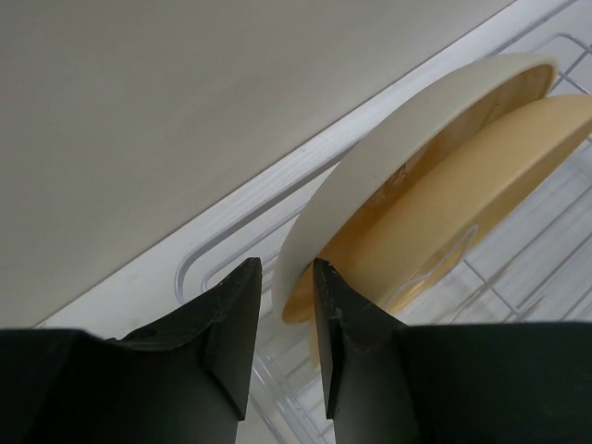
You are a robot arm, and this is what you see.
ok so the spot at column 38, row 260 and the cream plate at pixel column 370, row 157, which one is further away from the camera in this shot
spot at column 38, row 260
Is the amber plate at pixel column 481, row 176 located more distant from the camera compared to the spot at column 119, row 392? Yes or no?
yes
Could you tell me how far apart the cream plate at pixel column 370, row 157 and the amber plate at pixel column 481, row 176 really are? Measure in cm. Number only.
3.7
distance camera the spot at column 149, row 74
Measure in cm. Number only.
18.8
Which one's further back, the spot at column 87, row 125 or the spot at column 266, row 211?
spot at column 266, row 211
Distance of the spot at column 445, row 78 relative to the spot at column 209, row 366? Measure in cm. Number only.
13.2
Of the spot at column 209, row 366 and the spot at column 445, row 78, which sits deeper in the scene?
spot at column 445, row 78
